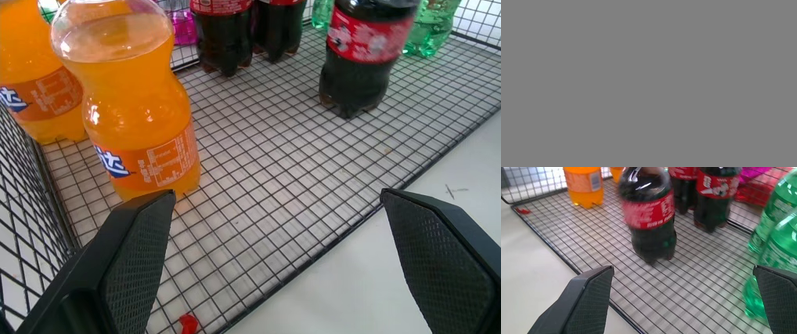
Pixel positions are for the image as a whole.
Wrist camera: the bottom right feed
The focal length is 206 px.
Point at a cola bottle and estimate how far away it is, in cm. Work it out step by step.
Pixel: (649, 215)
Opposite edges: (624, 218), (674, 206)
Span in pixels = √((674 − 624)² + (218 − 206)²) = 51 px
Actual span ≈ 6.1 cm
Depth = focal length × actual span ÷ span in pixels = 206 × 6.1 ÷ 51 = 24.6 cm
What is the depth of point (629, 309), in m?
0.246
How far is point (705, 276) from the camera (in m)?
0.295
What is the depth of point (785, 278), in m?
0.079
